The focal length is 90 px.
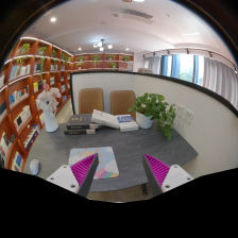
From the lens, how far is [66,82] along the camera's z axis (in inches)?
130.67

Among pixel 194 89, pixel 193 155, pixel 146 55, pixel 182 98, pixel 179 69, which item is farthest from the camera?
pixel 146 55

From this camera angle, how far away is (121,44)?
263.2cm

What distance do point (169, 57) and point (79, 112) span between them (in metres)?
3.565

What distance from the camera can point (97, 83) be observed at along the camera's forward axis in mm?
1477

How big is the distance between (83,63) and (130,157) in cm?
481.2

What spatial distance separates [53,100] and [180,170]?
27.49 inches

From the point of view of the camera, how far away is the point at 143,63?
4.062 m

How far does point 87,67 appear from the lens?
3928mm

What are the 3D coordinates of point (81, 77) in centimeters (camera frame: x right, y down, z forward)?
(-64.3, -70.6, 136.5)

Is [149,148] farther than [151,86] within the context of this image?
No

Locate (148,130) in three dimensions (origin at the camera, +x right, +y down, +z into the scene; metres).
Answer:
(0.232, 0.091, 0.717)

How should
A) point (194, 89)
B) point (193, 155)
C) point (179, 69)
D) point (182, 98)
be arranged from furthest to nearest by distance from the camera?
point (179, 69)
point (182, 98)
point (194, 89)
point (193, 155)

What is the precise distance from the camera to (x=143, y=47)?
2.676 metres

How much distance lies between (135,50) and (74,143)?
4.403 m

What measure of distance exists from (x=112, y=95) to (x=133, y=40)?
8.135ft

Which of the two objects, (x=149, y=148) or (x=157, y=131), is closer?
(x=149, y=148)

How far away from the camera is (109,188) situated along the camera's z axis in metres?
0.310

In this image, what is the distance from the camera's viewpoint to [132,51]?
11.772 feet

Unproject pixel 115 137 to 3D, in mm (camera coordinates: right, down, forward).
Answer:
(-27, 127, 620)

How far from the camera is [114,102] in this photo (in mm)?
1269

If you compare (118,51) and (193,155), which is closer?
(193,155)

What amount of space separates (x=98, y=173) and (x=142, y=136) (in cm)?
40.2
